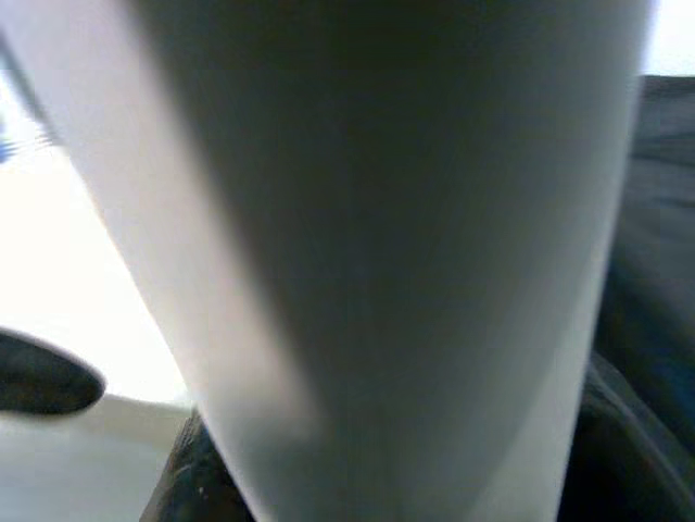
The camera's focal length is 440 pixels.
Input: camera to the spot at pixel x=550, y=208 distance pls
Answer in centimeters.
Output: 6.5cm
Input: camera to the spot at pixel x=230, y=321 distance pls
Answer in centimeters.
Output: 5.9cm
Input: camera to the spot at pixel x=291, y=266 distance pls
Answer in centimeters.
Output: 5.0cm
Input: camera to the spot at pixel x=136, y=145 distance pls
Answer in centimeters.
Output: 6.3cm
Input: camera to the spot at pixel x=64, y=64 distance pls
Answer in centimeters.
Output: 6.1cm
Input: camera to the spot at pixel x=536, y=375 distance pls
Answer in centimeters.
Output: 6.4cm
